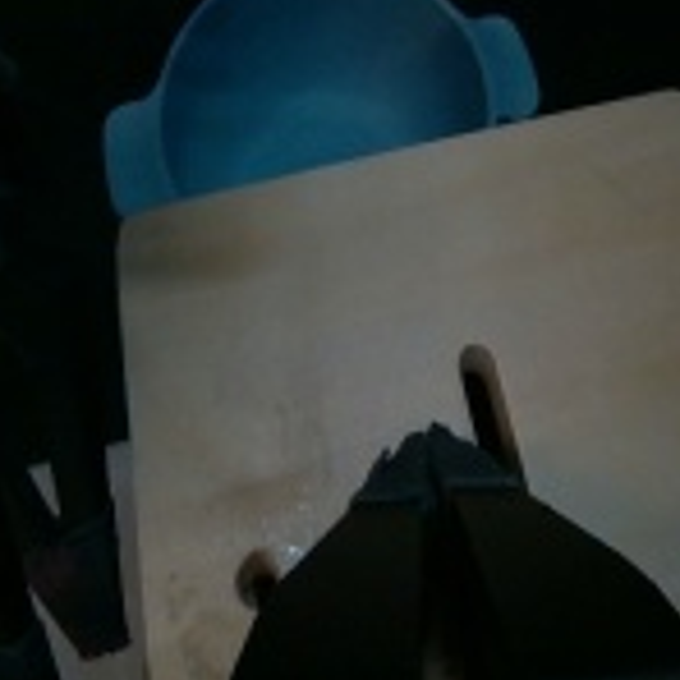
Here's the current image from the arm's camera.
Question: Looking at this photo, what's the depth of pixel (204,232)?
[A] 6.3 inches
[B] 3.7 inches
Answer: A

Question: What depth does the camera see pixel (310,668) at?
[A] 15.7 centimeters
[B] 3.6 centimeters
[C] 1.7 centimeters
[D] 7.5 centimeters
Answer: D

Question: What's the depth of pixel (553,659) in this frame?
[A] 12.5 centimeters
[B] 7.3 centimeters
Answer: B

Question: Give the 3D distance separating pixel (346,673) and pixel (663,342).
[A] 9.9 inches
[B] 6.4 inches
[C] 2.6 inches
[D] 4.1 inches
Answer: D

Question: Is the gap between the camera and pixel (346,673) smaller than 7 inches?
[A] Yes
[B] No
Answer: A

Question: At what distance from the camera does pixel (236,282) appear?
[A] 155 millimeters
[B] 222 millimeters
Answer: A

